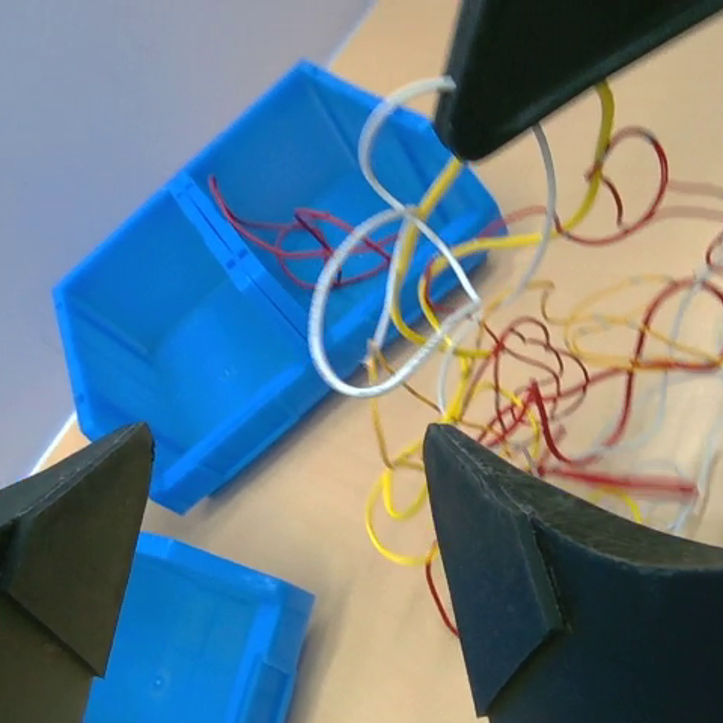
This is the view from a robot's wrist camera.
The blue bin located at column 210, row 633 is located 28.5 cm from the end effector's fingertips.
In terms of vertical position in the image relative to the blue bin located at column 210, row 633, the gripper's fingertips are further up.
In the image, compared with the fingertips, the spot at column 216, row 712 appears lower.
